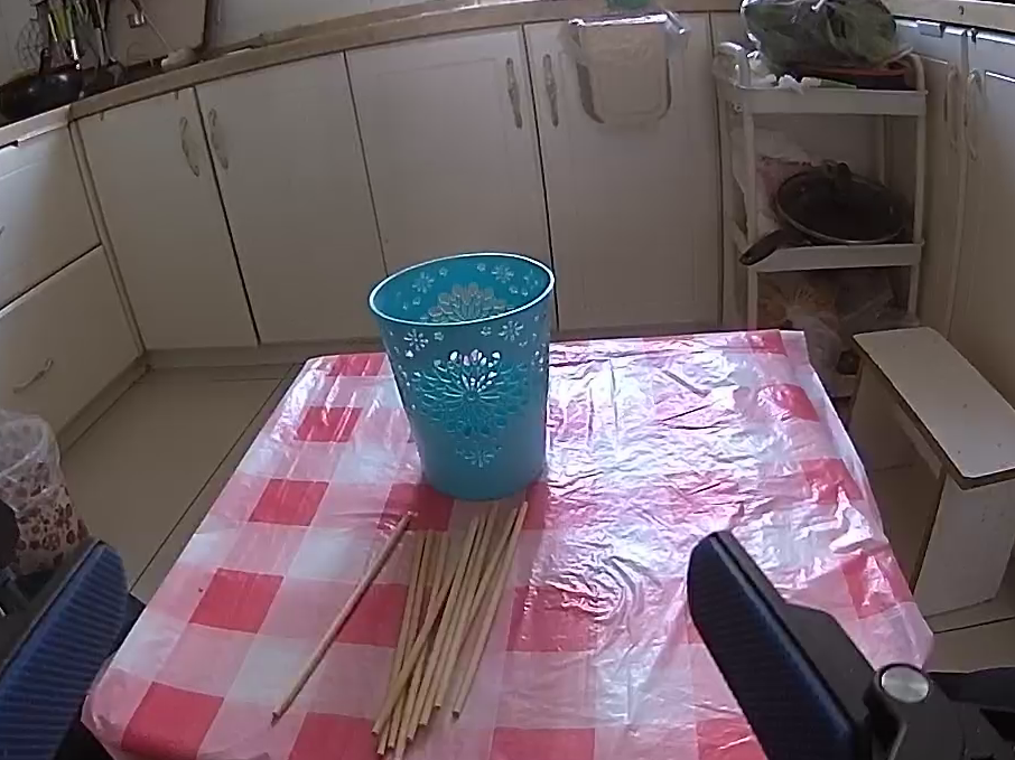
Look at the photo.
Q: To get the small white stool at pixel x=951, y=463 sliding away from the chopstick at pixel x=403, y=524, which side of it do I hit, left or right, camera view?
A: Left.
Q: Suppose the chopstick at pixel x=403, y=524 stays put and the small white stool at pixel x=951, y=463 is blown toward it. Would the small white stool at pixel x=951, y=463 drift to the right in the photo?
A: No.
